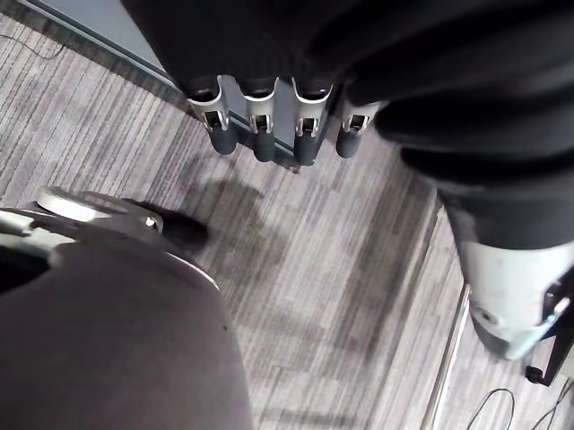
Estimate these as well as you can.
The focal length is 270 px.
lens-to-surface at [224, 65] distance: 77 millimetres
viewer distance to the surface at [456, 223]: 86 millimetres
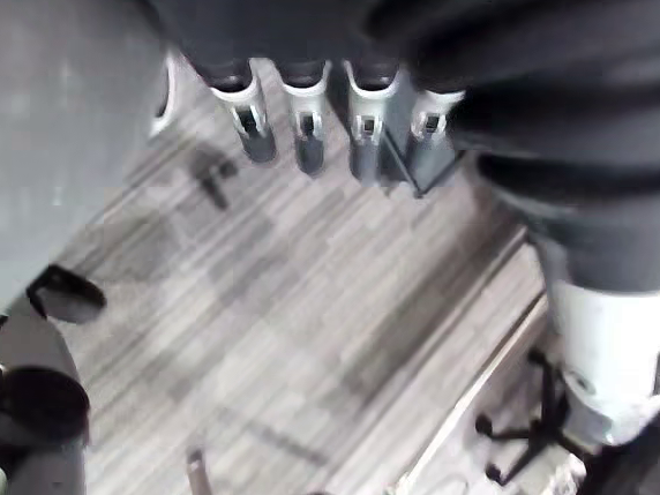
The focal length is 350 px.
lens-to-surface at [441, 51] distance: 61 millimetres
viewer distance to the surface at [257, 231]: 678 millimetres
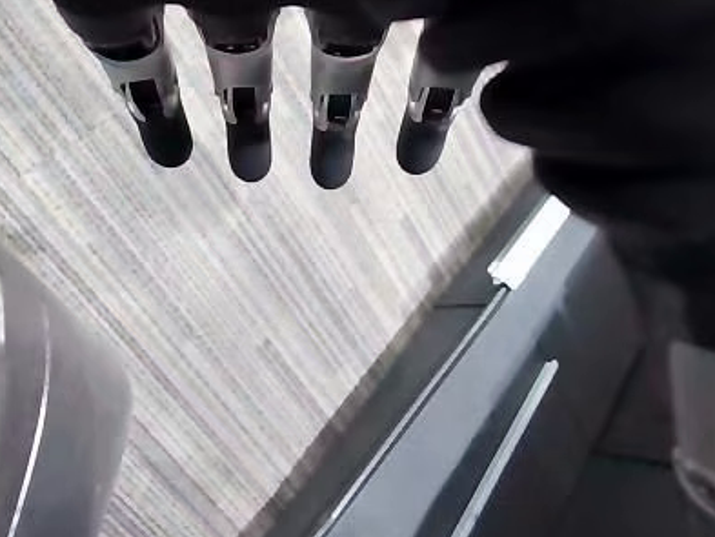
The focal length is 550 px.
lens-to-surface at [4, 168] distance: 500 millimetres
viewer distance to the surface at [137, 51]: 110 millimetres
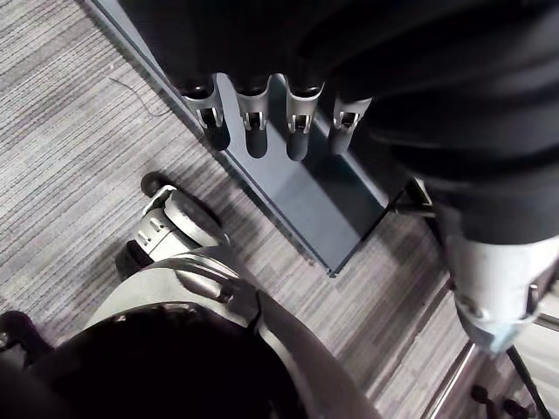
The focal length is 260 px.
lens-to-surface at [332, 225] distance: 574 millimetres
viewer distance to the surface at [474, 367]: 1060 millimetres
